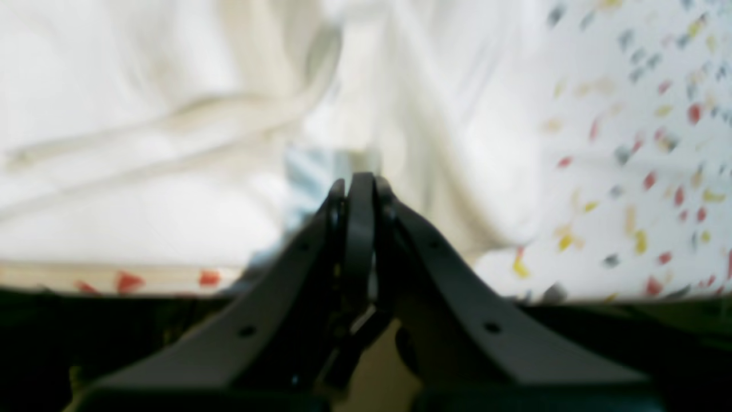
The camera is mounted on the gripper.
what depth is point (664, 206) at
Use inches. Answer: 7.0 in
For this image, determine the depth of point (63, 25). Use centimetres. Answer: 10.5 cm
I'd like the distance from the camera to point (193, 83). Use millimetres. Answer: 116 mm
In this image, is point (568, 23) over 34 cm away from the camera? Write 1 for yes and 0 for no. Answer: 0
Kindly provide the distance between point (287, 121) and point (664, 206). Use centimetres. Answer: 21.2 cm
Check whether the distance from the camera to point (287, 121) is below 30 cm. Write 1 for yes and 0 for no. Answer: 1
